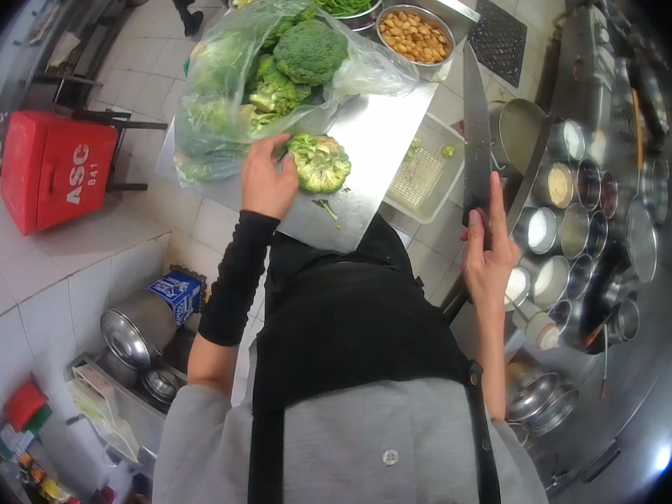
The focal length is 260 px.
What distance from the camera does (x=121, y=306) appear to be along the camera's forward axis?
1.06 m

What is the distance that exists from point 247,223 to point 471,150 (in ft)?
0.98

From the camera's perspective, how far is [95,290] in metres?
0.90

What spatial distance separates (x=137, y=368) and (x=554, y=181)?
1958mm

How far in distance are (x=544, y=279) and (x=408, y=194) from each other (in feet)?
2.14

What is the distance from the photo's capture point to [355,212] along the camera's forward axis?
1.780 ft

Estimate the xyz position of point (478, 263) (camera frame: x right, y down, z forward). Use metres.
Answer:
(0.179, 0.013, 0.290)

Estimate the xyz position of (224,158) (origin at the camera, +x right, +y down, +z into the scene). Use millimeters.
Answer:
(-191, -164, 398)

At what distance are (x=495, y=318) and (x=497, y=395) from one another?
0.15 meters

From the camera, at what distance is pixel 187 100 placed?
0.29 metres

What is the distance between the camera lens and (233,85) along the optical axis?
11.38 inches

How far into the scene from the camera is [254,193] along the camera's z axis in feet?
1.04

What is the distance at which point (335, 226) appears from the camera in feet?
1.80

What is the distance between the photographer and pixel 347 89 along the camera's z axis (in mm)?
348

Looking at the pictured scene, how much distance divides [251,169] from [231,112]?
97 mm

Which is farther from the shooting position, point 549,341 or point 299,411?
point 549,341

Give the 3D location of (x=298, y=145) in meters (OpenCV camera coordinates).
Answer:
(-0.068, -0.195, 0.443)

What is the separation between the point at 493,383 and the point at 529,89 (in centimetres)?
204.9

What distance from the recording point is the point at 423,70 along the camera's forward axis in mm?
444
